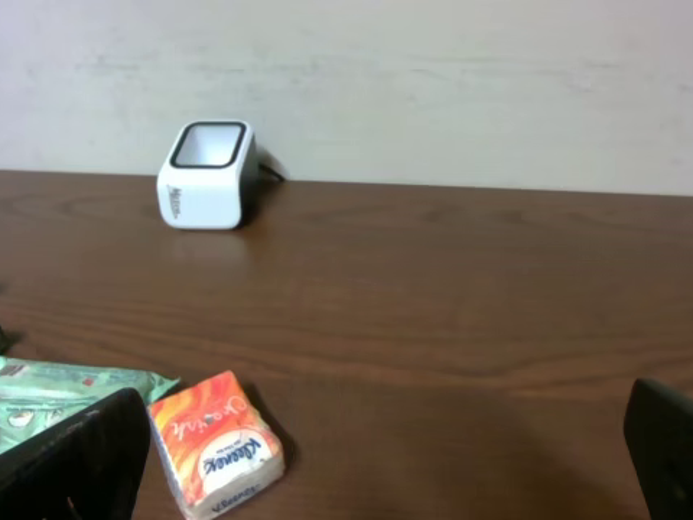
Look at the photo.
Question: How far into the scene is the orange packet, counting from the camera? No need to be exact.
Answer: The camera is 238 millimeters from the orange packet.

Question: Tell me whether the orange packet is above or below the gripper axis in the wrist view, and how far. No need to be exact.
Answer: 117 millimeters down in the wrist view.

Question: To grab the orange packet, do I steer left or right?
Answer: For the orange packet, it's left.

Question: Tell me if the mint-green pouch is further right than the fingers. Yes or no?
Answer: No.

